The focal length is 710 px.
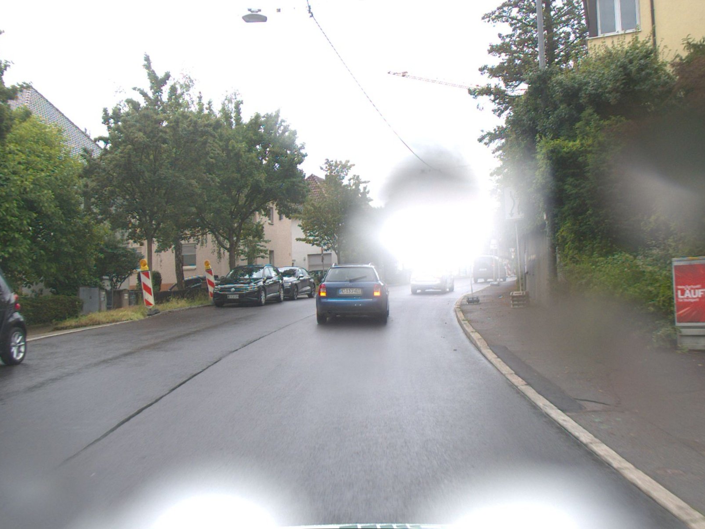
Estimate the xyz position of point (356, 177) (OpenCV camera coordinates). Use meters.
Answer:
(0.26, -5.53, 47.49)

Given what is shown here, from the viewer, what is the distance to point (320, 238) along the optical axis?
49381 mm

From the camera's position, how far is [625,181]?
47.3ft

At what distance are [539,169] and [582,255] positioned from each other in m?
2.22

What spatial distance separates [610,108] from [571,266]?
12.1 ft

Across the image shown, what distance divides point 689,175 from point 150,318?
14.6m

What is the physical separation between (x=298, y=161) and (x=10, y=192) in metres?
13.7

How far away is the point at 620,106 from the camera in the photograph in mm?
15816

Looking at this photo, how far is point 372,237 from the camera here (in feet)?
193

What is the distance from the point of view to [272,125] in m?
33.8

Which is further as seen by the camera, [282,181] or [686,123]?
[282,181]

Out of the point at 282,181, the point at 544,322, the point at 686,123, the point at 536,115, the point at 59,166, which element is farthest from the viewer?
the point at 282,181

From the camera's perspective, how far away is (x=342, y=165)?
158 ft

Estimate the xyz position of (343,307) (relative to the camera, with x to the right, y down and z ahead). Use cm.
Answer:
(-20, 93, 1632)

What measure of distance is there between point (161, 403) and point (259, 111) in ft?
85.9

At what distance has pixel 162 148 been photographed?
2451cm

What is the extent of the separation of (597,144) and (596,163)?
1.56ft

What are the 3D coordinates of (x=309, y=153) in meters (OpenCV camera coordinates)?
(-2.04, -5.02, 33.74)

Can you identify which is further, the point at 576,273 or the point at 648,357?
the point at 576,273

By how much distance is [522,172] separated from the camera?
18.8m

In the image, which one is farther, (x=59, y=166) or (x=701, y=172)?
(x=59, y=166)

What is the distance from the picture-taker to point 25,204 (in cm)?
2167

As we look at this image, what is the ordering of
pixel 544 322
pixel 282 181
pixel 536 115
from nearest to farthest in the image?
pixel 544 322 → pixel 536 115 → pixel 282 181
